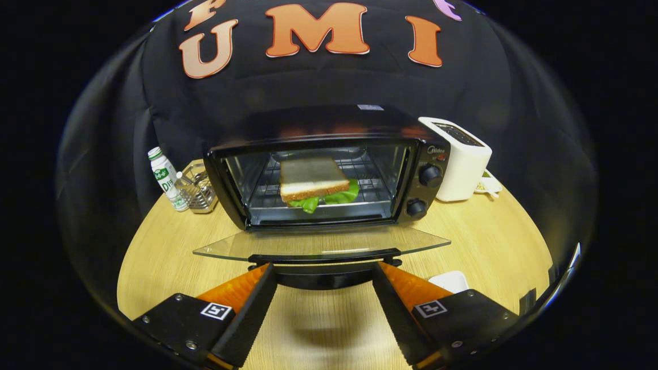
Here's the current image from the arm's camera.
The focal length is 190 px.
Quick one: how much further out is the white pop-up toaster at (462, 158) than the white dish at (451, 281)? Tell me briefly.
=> It's 106 millimeters deeper.
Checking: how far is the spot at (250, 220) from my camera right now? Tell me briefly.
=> Its depth is about 294 millimeters.
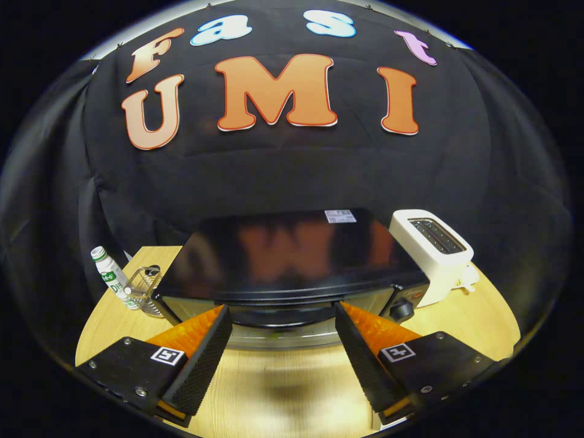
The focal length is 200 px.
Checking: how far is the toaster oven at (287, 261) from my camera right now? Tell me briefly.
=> Its depth is about 228 millimeters.
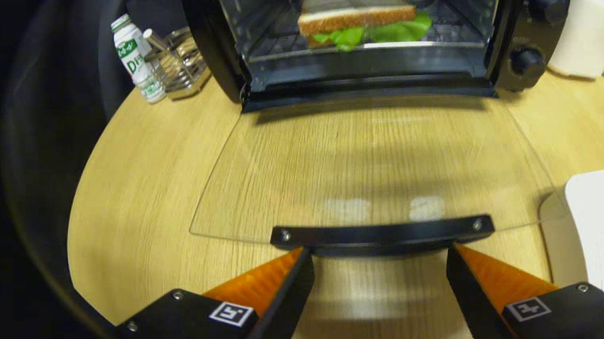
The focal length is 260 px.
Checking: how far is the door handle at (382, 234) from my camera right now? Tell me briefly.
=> Its depth is about 137 millimeters.
